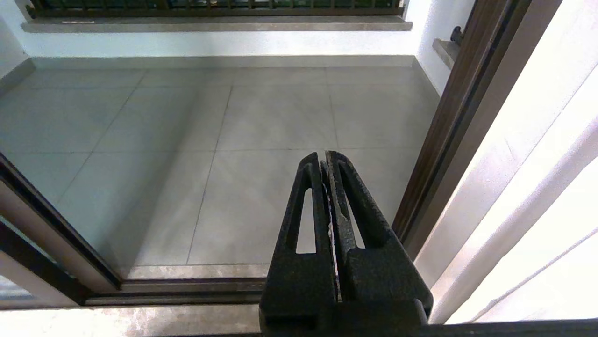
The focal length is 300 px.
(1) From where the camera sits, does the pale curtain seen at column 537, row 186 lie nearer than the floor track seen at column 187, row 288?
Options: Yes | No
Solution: Yes
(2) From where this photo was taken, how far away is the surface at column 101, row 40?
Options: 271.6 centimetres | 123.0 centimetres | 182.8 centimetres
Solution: 182.8 centimetres
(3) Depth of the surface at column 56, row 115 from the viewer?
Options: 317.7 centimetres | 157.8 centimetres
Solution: 157.8 centimetres
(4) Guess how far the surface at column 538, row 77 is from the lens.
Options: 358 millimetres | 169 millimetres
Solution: 358 millimetres
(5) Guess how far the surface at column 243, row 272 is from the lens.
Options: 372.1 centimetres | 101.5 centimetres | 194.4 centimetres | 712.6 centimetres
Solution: 101.5 centimetres
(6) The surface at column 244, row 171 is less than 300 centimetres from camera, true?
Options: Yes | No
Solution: Yes
